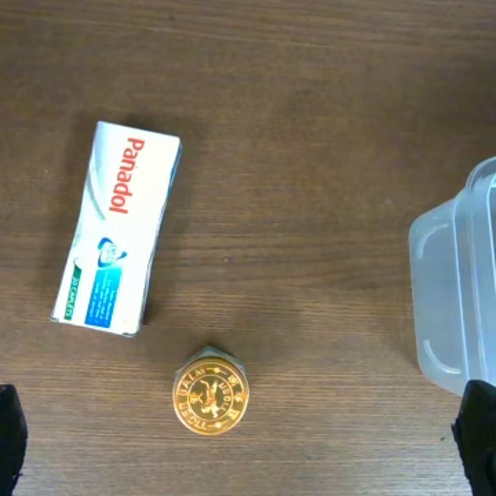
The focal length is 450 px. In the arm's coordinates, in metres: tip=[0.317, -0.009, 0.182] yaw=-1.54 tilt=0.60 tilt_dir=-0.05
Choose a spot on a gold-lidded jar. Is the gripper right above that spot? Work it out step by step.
Gold-lidded jar: at (211, 394)
Where the gripper would land: (226, 345)
Offset right in the picture ≈ -0.009 m
Offset up in the picture ≈ -0.021 m
Picture right, in the arm's axes = (cos(yaw), sin(yaw)) = (cos(-1.54), sin(-1.54)) = (0.031, -1.000)
Picture up, in the arm's axes = (-sin(yaw), cos(yaw)) = (1.000, 0.031)
Move = offset right × picture right + offset up × picture up = -0.009 × (0.031, -1.000) + (-0.021) × (1.000, 0.031) = (-0.021, 0.008) m
Goal = tip + move = (0.317, -0.009) + (-0.021, 0.008) = (0.296, -0.001) m
Distance to move = √((-0.021)² + 0.008²) = 0.022 m
Lined up (within 0.02 m)? 0.022 ≥ 0.02, so no
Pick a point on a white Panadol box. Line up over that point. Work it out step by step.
White Panadol box: at (120, 228)
Where the gripper would land: (226, 345)
Offset right in the picture ≈ -0.063 m
Offset up in the picture ≈ 0.069 m
Picture right, in the arm's axes = (cos(yaw), sin(yaw)) = (cos(-1.54), sin(-1.54)) = (0.031, -1.000)
Picture up, in the arm's axes = (-sin(yaw), cos(yaw)) = (1.000, 0.031)
Move = offset right × picture right + offset up × picture up = -0.063 × (0.031, -1.000) + 0.069 × (1.000, 0.031) = (0.067, 0.065) m
Goal = tip + move = (0.317, -0.009) + (0.067, 0.065) = (0.384, 0.056) m
Distance to move = √(0.067² + 0.065²) = 0.093 m
Lined up before the move (within 0.02 m)? 0.093 ≥ 0.02, so no
